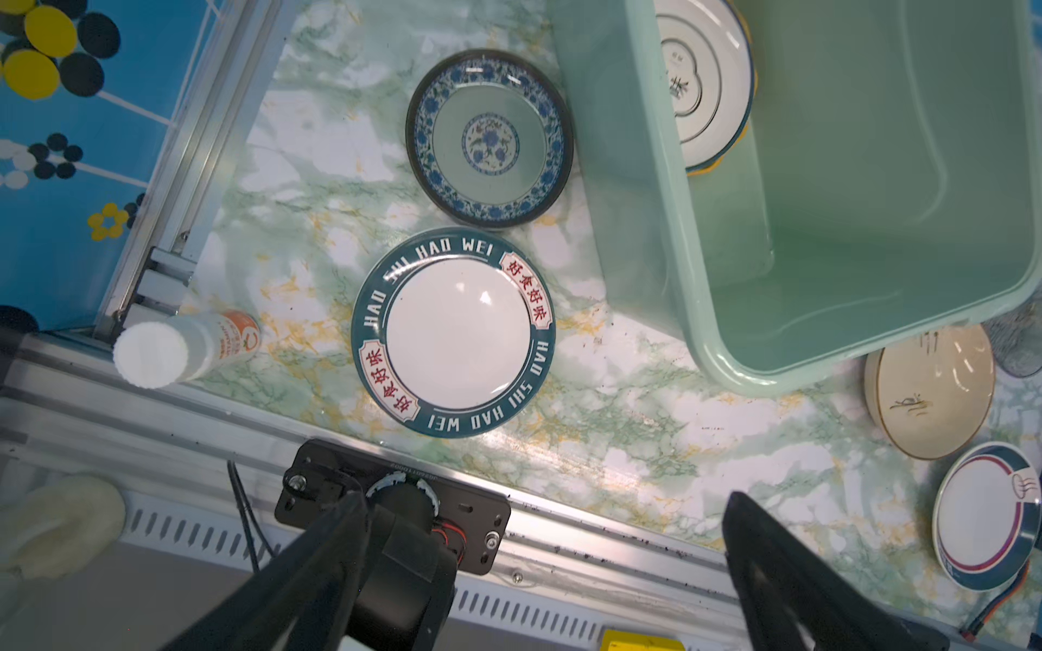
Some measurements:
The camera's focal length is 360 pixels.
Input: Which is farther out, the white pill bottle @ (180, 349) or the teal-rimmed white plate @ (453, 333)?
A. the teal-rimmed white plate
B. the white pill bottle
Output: A
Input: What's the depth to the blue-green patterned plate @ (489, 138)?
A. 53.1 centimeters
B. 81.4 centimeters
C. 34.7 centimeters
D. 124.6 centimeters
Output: C
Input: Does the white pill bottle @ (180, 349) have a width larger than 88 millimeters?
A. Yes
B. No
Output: B
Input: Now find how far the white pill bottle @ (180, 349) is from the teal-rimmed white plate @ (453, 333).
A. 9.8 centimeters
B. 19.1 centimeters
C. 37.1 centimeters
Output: B
